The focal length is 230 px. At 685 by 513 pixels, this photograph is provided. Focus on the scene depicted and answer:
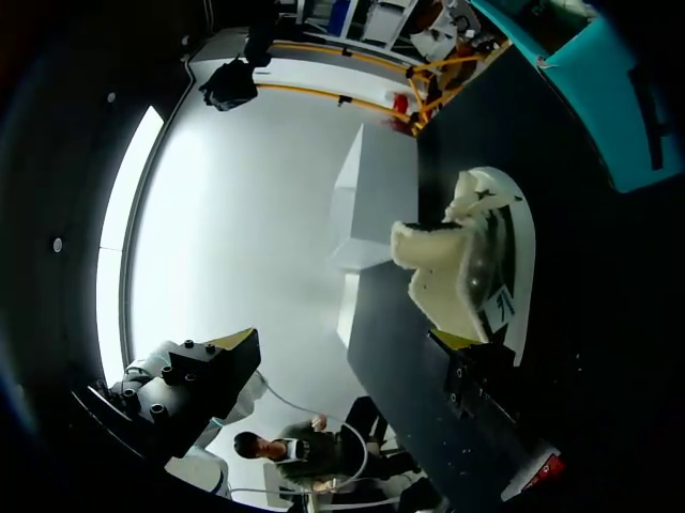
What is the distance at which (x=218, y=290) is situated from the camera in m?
1.507

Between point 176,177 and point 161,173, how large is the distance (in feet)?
0.686

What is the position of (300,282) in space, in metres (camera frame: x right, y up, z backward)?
(-0.326, -0.207, -1.628)

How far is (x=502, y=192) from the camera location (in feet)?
0.589

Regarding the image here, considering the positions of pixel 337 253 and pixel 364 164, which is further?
pixel 337 253

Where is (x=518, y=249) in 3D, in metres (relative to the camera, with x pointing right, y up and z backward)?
(0.168, 0.005, -0.172)

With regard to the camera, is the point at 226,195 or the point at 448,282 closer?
the point at 448,282

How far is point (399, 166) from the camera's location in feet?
1.531

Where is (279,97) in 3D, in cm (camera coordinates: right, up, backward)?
(-60.4, 145.8, -167.6)

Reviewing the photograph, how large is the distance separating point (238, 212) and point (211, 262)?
1.429ft

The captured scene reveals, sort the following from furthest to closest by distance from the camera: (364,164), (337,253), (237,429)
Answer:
(237,429) > (337,253) > (364,164)

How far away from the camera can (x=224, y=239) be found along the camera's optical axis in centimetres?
153.4

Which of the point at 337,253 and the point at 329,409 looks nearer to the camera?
the point at 337,253

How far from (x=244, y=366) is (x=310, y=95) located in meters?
2.272

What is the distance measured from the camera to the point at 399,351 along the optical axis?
1.404 ft

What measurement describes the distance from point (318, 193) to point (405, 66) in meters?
1.522

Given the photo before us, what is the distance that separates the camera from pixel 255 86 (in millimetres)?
1040

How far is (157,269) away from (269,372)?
1255 mm

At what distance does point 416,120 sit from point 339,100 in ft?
1.749

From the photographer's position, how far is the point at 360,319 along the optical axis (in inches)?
28.65

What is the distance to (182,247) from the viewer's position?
146.1 cm

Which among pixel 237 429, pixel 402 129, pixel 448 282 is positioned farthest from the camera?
pixel 402 129

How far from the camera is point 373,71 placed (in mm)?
1641
